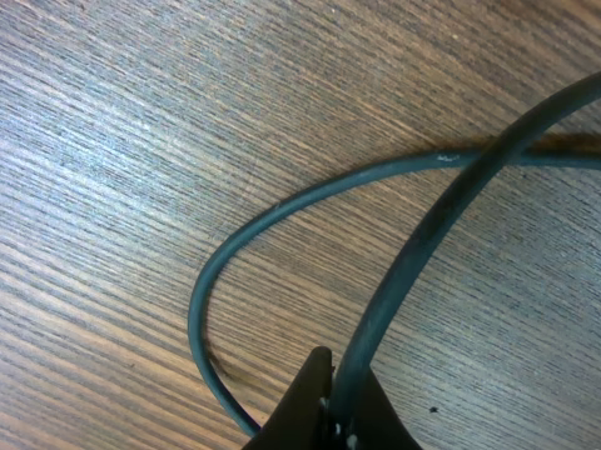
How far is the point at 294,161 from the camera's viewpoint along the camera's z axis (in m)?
0.098

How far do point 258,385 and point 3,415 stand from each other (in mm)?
106

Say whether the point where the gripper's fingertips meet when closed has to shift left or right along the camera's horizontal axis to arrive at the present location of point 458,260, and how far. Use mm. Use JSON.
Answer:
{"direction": "right", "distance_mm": 33}

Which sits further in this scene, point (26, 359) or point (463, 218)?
point (26, 359)

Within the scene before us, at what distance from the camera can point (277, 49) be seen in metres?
0.088

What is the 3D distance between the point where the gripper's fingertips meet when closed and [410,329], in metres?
0.031

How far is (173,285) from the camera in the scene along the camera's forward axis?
0.122 meters

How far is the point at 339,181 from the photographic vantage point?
0.097m

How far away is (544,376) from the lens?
0.115 metres

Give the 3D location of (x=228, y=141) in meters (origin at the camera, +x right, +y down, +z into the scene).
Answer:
(-0.017, -0.020, 0.099)

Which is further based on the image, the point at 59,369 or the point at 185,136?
the point at 59,369

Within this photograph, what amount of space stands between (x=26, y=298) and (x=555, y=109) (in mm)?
156

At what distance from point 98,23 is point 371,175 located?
68mm

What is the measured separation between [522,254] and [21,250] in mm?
140

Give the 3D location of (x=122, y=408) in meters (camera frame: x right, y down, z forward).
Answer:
(-0.064, 0.066, 0.153)

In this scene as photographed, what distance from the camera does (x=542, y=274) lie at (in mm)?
100

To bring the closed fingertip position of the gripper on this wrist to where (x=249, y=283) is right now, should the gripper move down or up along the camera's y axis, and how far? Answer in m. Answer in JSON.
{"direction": "up", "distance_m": 0.017}

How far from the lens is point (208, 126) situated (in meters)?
0.098

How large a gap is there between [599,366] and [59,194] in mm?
160

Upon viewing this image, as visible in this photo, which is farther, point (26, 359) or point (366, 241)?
point (26, 359)

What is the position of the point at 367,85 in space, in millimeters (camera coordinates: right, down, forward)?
(15, -30, 87)

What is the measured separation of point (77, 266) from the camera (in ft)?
0.411

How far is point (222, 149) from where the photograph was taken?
0.100 meters

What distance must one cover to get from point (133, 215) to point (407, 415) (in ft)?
0.346

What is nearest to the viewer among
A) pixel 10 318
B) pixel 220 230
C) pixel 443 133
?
pixel 443 133

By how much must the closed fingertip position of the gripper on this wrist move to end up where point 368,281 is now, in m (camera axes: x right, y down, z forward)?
(0.010, -0.018, 0.016)

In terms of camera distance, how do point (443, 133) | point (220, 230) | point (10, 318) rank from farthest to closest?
point (10, 318), point (220, 230), point (443, 133)
